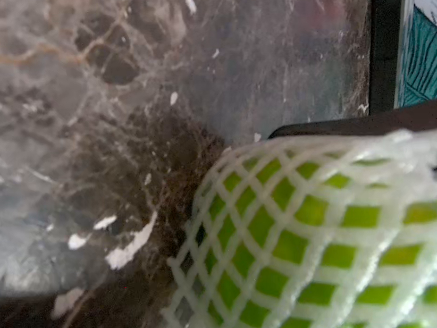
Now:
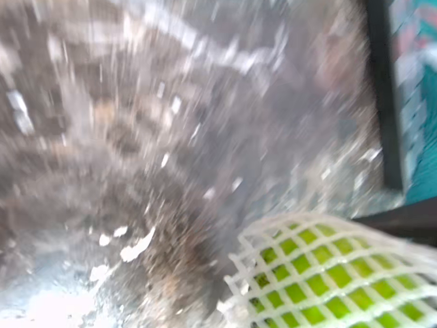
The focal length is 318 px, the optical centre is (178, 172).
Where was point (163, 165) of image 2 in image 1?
[173, 102]
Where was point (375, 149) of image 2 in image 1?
[367, 101]
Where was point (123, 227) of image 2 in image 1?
[110, 213]
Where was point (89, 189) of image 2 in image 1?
[44, 144]
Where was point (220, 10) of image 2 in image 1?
out of view
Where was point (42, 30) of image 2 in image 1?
out of view
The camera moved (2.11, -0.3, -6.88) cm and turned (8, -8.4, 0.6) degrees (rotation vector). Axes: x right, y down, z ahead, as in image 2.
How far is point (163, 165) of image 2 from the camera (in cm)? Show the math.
Match in image 1: (173, 102)
Lens distortion: small, but non-square pixels can throw off triangulation
Depth ≈ 17.1 cm
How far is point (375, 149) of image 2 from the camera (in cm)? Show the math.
Match in image 1: (367, 101)
Lens distortion: small, but non-square pixels can throw off triangulation
Depth ≈ 43.6 cm
